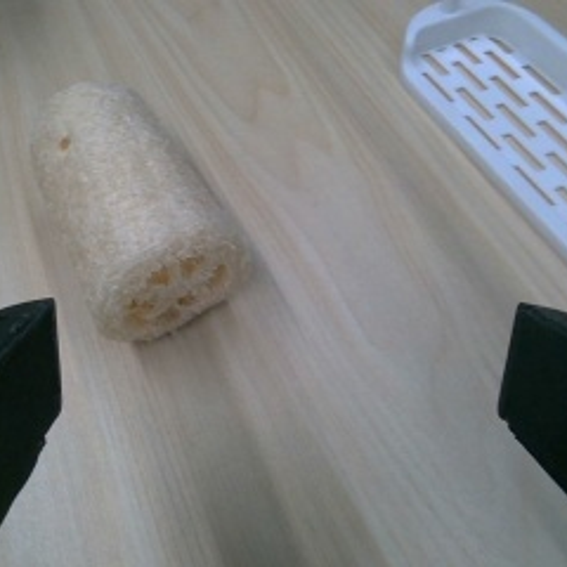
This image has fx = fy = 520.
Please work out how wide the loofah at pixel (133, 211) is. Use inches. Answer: 2 in
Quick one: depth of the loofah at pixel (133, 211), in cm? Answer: Roughly 14 cm.
